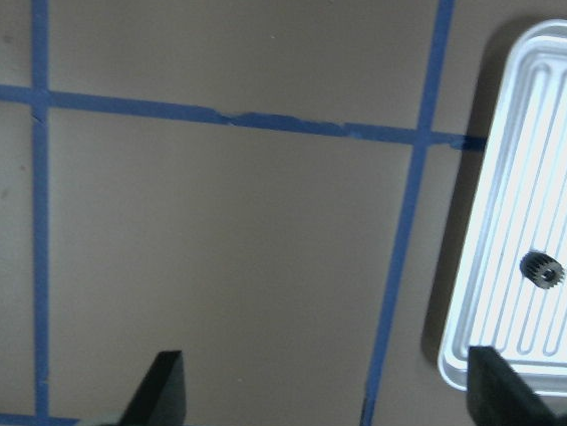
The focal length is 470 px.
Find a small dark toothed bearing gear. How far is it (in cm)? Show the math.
Location: (539, 266)
Edge pixels: (532, 281), (551, 257)
Size in pixels = √((551 - 532)² + (281 - 257)²) = 31 px
True size ≈ 2.1 cm
Depth = focal length · true size / size in pixels = 470 · 2.1 / 31 = 31.8 cm
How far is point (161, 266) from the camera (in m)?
0.318
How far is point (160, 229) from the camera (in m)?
0.311
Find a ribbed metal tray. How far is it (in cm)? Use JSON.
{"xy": [541, 195], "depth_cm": 31.5}
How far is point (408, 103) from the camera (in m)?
0.296
